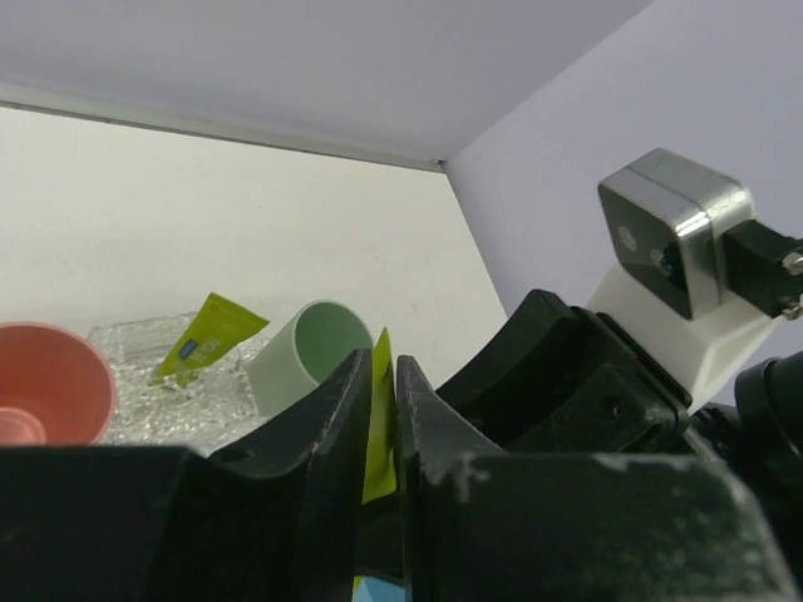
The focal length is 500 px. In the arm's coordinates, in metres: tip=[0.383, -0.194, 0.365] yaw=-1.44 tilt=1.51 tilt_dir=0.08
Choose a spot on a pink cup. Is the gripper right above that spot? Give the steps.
Pink cup: pixel (57, 381)
Going straight down, the gripper lands at: (372, 368)
Error right in the image ≈ -0.061 m
Error up in the image ≈ 0.072 m (measured parallel to the ground, though from here the point appears below the landing spot)
Image right, in the arm's axes = (cos(yaw), sin(yaw)) = (cos(-1.44), sin(-1.44)) = (0.130, -0.991)
Image up, in the arm's axes = (-sin(yaw), cos(yaw)) = (0.991, 0.130)
Move = error right × image right + error up × image up = -0.061 × (0.130, -0.991) + 0.072 × (0.991, 0.130) = (0.063, 0.070) m
Target = tip + move = (0.383, -0.194) + (0.063, 0.070) = (0.446, -0.124) m
Length of the move = √(0.063² + 0.070²) = 0.094 m
Lined up (within 0.02 m)? 0.094 ≥ 0.02, so no
